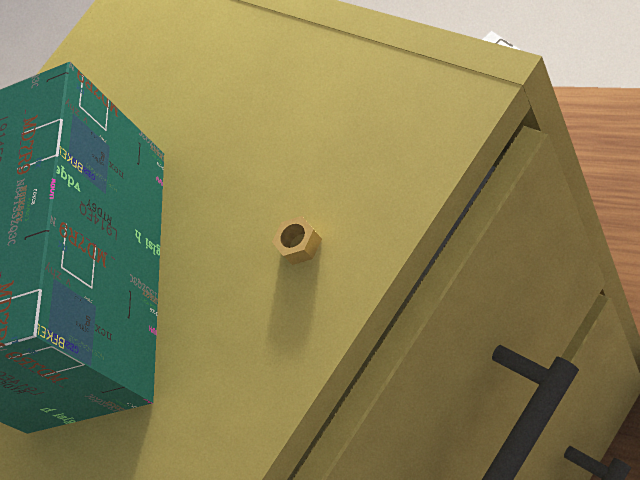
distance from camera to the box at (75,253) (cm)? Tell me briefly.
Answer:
In this image, the depth of the box at (75,253) is roughly 33.1 cm.
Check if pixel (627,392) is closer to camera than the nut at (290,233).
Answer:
No
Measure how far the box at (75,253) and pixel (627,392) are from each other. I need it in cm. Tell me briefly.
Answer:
As the crow flies, the box at (75,253) to pixel (627,392) is 38.8 cm.
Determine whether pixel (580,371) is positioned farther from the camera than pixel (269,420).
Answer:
Yes
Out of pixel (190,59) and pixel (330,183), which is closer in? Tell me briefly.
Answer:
Between pixel (330,183) and pixel (190,59), the nearer to the camera turns out to be pixel (330,183).
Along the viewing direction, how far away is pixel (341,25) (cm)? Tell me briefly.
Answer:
Pixel (341,25) is at a depth of 41.0 cm.
